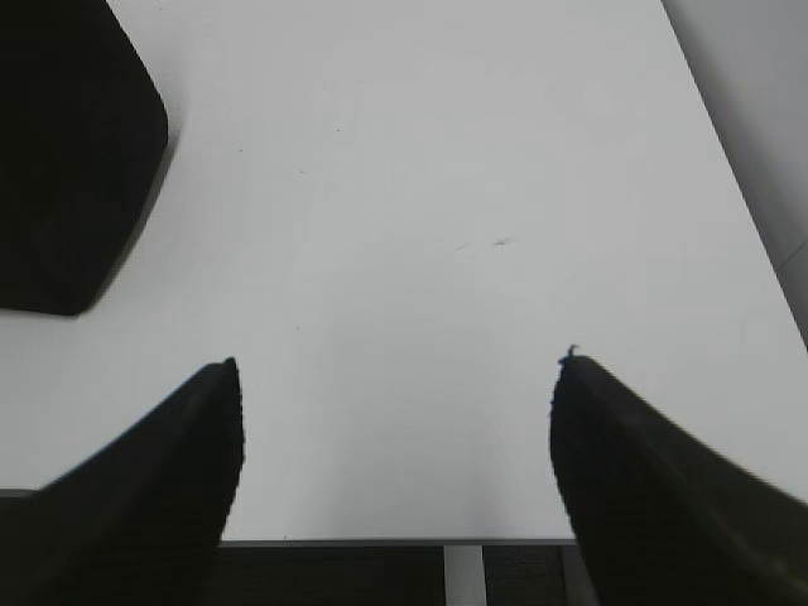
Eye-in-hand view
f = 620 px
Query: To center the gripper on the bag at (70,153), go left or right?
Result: Left.
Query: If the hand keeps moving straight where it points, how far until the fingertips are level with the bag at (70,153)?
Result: 0.212 m.
